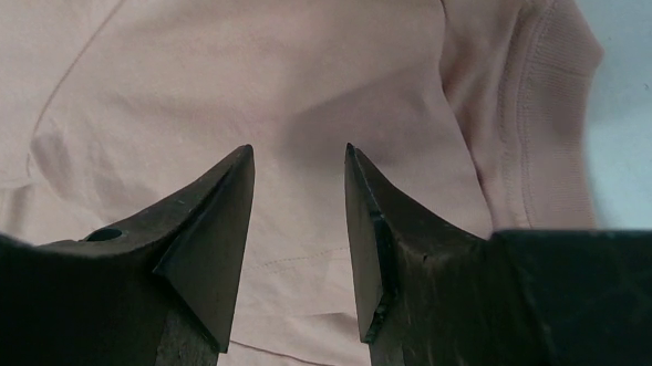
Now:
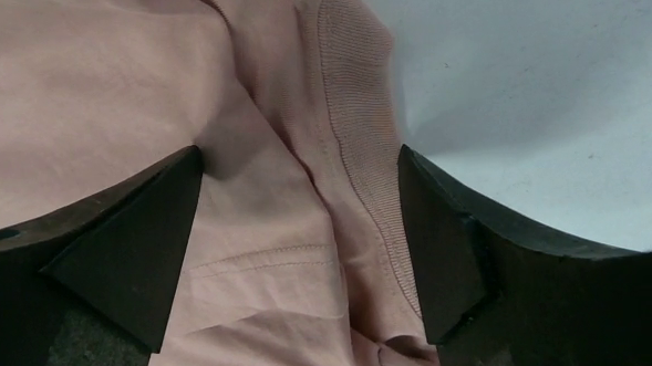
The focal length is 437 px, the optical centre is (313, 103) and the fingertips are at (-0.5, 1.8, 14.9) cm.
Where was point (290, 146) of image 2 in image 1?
[469, 144]
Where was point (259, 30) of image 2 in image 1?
[476, 29]
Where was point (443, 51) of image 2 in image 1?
[648, 73]
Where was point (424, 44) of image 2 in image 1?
[632, 64]
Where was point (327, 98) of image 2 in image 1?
[518, 102]
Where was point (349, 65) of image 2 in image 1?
[551, 72]
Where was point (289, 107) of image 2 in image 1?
[480, 106]
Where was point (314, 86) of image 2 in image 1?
[509, 88]
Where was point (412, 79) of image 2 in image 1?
[607, 94]
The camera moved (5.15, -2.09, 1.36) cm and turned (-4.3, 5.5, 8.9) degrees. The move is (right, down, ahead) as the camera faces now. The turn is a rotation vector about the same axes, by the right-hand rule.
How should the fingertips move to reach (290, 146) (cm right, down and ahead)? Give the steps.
In image 1: (469, 144)
Lens distortion: small
Corrected for the turn = (469, 144) rotated by (4.3, -5.5, -8.9) degrees = (425, 90)
Shift in x = 425 - 290 = 135 px
Pixels from centre = 425 - 313 = 112 px
Depth = (focal length * move right - pixels from centre * move ahead) / shift = (437 * 5.15 - 112 * 1.36) / 135 = (2250.55 - 152.32) / 135 = 2098.23 / 135 = 15.5 cm
Right of the camera = (x - centre x) * depth / focal length = (290 - 313) * 15.5 / 437 = -0.8 cm
Down from the camera = (y - centre y) * depth / focal length = (146 - 103) * 15.5 / 437 = 1.5 cm
From the fingertips = (right, down, depth) - fingertips = (-0.8, 1.5, 15.5) - (-0.5, 1.8, 14.9) = (-0.3, -0.3, 0.6) cm
Between the fingers? maybe
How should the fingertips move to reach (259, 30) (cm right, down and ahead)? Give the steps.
In image 1: (476, 29)
Lens distortion: small
Corrected for the turn = (476, 29) rotated by (4.3, -5.5, -8.9) degrees = (417, -23)
Shift in x = 417 - 259 = 158 px
Pixels from centre = 417 - 313 = 104 px
Depth = (focal length * move right - pixels from centre * move ahead) / shift = (437 * 5.15 - 104 * 1.36) / 158 = (2250.55 - 141.44) / 158 = 2109.11 / 158 = 13.3 cm
Right of the camera = (x - centre x) * depth / focal length = (259 - 313) * 13.3 / 437 = -1.6 cm
Down from the camera = (y - centre y) * depth / focal length = (30 - 103) * 13.3 / 437 = -2.2 cm
From the fingertips = (right, down, depth) - fingertips = (-1.6, -2.2, 13.3) - (-0.5, 1.8, 14.9) = (-1.1, -4.0, -1.6) cm
Between the fingers? no
